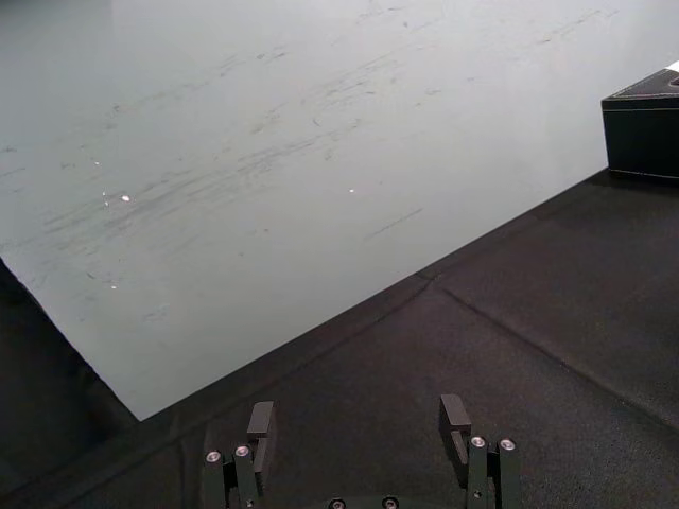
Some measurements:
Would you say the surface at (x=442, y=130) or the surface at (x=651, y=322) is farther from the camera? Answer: The surface at (x=442, y=130).
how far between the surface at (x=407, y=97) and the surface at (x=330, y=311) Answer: Approx. 38.4 cm.
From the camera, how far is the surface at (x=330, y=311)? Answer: Approx. 75.0 cm.
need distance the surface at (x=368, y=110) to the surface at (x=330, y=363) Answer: Approx. 39.7 cm.
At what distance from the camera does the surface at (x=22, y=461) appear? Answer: Approx. 56.9 cm.
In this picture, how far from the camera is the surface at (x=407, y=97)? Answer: Approx. 67.8 cm.
